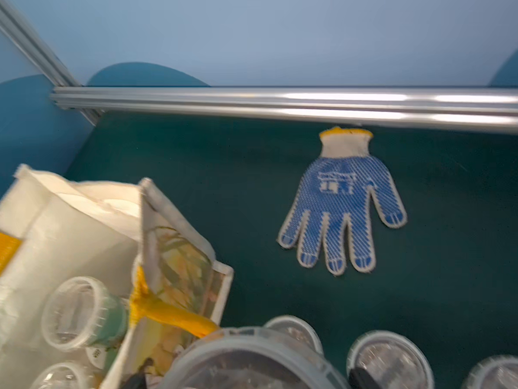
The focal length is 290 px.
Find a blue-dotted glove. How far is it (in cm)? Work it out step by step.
Pixel: (347, 176)
Opposite edges: (300, 184), (401, 226)
Size in the image = √((401 - 300)² + (226 - 184)²) = 109 px
Actual size ≈ 14.3 cm
Depth = focal length × actual size / size in the image = 290 × 14.3 / 109 = 38.0 cm
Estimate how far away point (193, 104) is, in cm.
53.0
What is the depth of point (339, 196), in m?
0.407
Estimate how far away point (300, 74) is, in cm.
45.2
